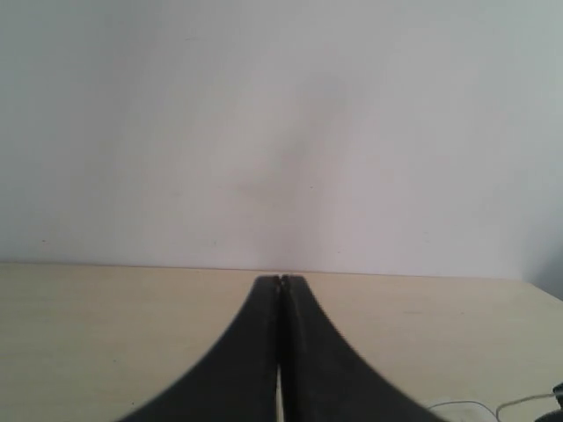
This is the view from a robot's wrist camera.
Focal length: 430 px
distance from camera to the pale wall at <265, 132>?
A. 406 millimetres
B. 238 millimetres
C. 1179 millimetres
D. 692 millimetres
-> D.
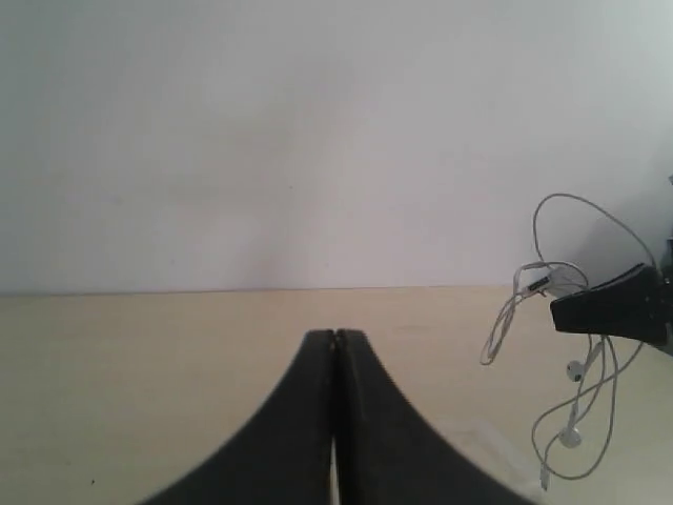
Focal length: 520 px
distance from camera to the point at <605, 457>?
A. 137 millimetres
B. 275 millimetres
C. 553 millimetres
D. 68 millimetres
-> C.
